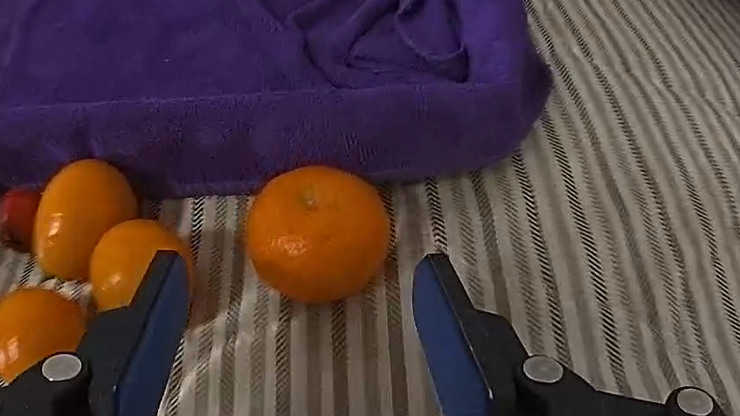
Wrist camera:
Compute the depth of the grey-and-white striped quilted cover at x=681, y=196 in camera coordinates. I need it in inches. Around 6.0 in.
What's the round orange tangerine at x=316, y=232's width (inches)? Around 1.6 in.
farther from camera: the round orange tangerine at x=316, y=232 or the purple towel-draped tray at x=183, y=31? The purple towel-draped tray.
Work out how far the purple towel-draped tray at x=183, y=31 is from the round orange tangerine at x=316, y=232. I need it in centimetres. Around 13.6 cm.
